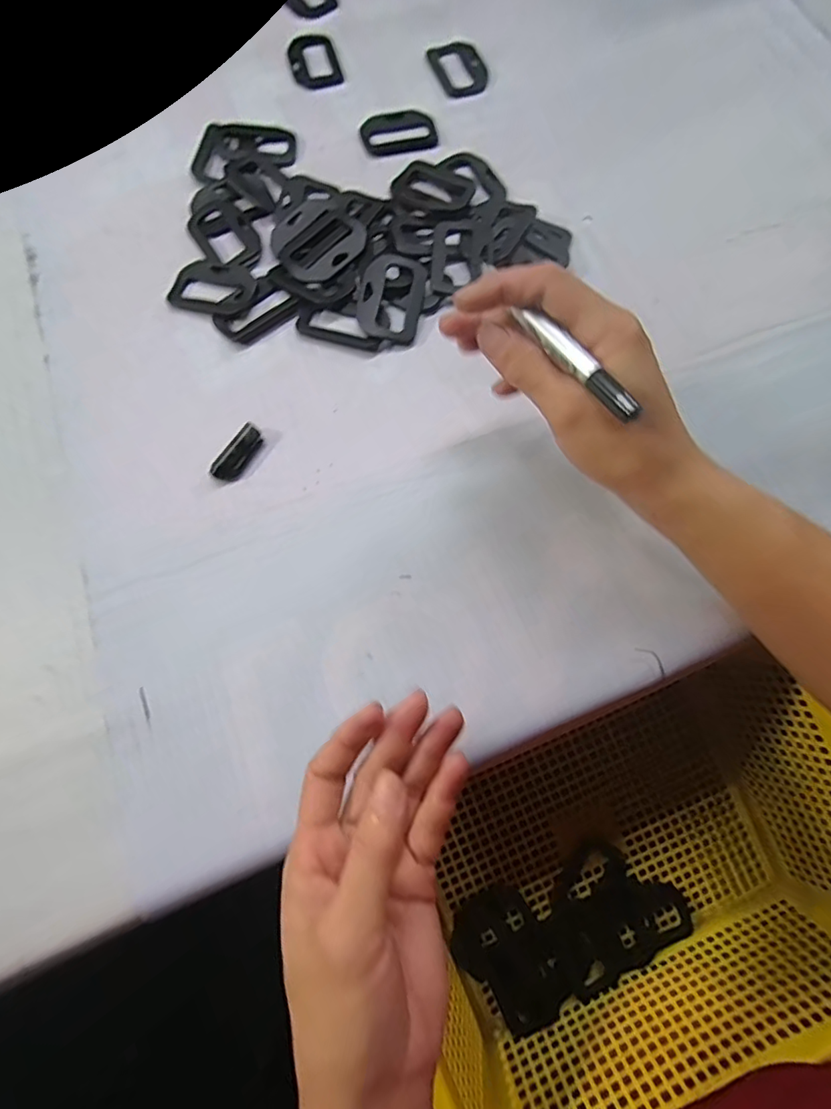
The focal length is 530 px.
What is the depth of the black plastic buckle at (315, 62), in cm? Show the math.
Edges: (306, 34), (322, 90)
True size ≈ 4.8 cm
Apparent size = √((322 - 306)² + (90 - 34)²) = 58 px
Depth = focal length × true size / apparent size = 530 × 4.8 / 58 = 43.9 cm
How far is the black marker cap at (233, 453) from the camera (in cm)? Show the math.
Edges: (259, 429), (216, 481)
True size ≈ 4.1 cm
Apparent size = √((259 - 216)² + (481 - 429)²) = 67 px
Depth = focal length × true size / apparent size = 530 × 4.1 / 67 = 32.4 cm
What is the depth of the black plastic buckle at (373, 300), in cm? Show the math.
Edges: (391, 253), (391, 345)
True size ≈ 6.2 cm
Apparent size = 345 - 253 = 92 px
Depth = focal length × true size / apparent size = 530 × 6.2 / 92 = 35.7 cm
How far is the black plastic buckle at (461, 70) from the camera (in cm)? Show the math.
Edges: (446, 44), (475, 96)
True size ≈ 4.9 cm
Apparent size = √((475 - 446)² + (96 - 44)²) = 60 px
Depth = focal length × true size / apparent size = 530 × 4.9 / 60 = 43.3 cm
